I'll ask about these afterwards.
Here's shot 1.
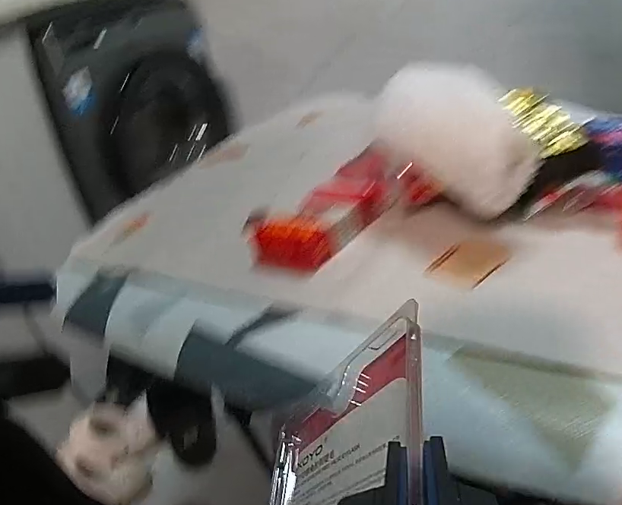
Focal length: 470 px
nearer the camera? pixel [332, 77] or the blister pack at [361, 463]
The blister pack at [361, 463] is closer to the camera.
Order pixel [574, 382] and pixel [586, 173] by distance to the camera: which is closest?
Pretty sure it's pixel [574, 382].
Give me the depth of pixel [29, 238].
About 900 millimetres.
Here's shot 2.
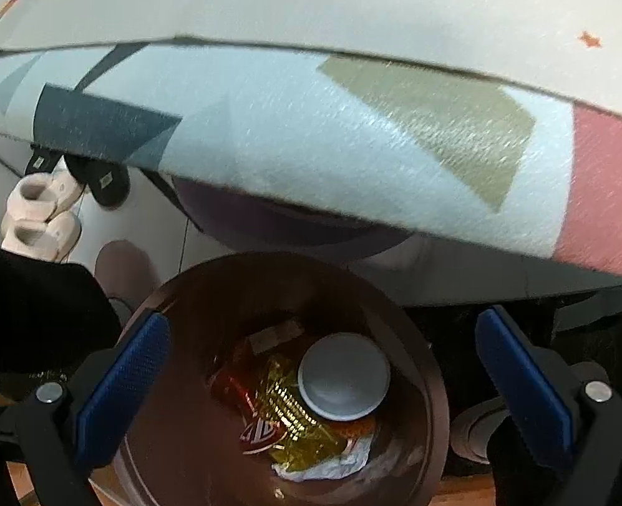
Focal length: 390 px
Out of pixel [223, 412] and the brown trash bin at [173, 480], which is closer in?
The closer one is the brown trash bin at [173, 480].
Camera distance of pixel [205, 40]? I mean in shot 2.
I'd estimate 156 millimetres.
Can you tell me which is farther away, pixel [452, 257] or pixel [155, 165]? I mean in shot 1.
Pixel [155, 165].
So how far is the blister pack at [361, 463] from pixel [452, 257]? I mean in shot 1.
Close to 186 millimetres.
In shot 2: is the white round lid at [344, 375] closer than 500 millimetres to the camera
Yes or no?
yes
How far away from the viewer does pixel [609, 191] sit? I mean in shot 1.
Looks like 339 millimetres.
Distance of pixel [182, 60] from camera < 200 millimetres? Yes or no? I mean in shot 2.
yes
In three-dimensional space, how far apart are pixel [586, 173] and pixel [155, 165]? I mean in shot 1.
They're about 1232 millimetres apart.
